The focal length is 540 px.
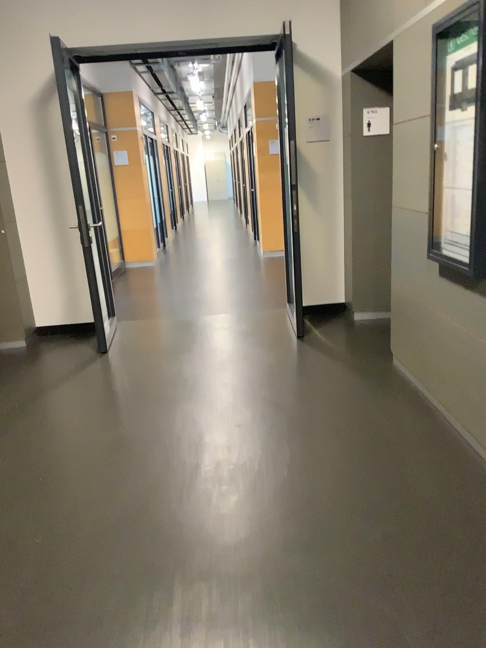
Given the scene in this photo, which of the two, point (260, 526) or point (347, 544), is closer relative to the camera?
point (347, 544)

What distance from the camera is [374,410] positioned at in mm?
3143

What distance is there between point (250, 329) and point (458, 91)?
279 centimetres

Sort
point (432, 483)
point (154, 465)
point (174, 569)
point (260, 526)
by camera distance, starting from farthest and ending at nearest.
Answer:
point (154, 465) > point (432, 483) > point (260, 526) > point (174, 569)

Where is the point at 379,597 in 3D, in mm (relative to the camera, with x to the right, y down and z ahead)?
(454, 922, 1804)

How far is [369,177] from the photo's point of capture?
4.55 metres

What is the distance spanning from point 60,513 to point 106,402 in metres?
1.20

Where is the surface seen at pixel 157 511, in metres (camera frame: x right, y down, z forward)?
(-0.38, 0.82, 2.35)

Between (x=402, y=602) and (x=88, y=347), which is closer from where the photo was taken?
(x=402, y=602)

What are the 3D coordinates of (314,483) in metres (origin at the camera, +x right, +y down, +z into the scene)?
(0.32, 0.74, 2.47)

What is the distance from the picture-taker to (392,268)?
3680 mm

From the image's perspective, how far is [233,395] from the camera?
350 cm

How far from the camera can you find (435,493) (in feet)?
7.68

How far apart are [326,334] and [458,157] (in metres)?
2.29

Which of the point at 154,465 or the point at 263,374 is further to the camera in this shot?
the point at 263,374

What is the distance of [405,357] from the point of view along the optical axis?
11.6 ft

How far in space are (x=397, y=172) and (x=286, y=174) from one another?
42.4 inches

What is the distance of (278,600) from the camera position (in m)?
1.82

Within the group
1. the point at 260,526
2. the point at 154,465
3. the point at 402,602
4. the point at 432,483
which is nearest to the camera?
the point at 402,602

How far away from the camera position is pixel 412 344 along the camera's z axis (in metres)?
3.34

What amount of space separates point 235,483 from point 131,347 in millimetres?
2348

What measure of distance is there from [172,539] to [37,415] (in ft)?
5.30

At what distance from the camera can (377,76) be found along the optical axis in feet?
13.7
